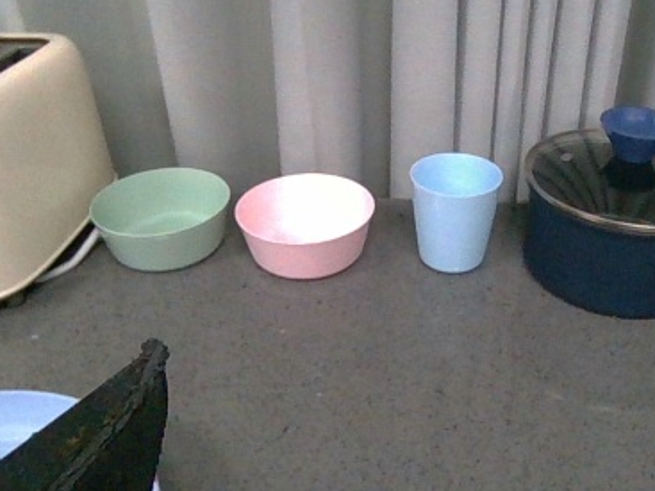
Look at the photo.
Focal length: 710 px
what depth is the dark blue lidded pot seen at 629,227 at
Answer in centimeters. 48.1
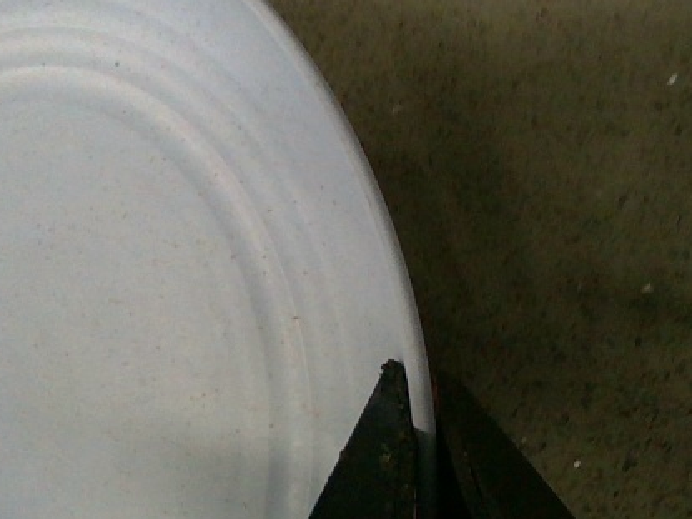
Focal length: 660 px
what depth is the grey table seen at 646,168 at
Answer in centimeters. 22.4
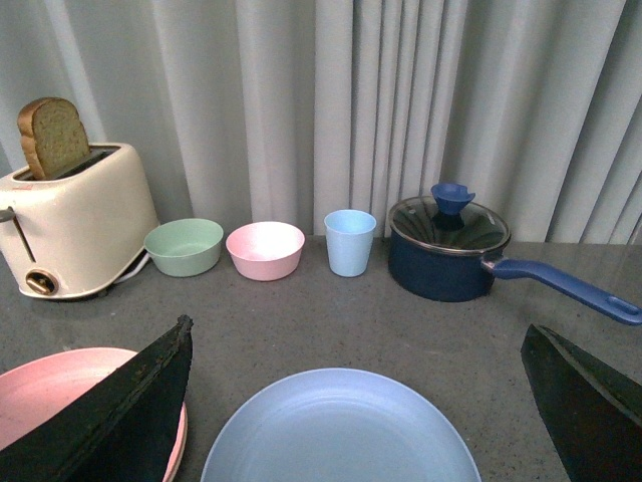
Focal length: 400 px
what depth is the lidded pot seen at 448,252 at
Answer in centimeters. 50.1
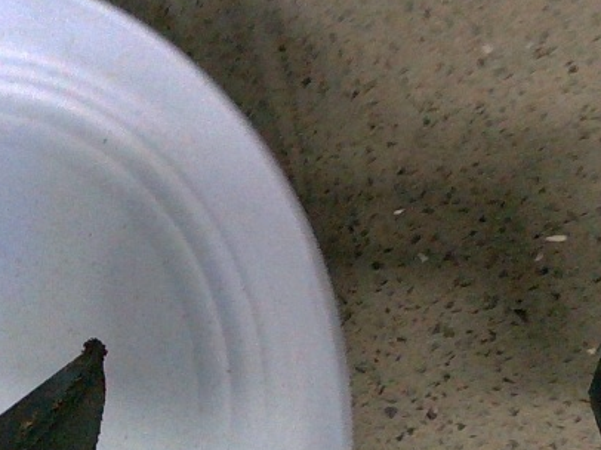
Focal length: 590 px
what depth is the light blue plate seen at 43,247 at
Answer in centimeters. 14.9
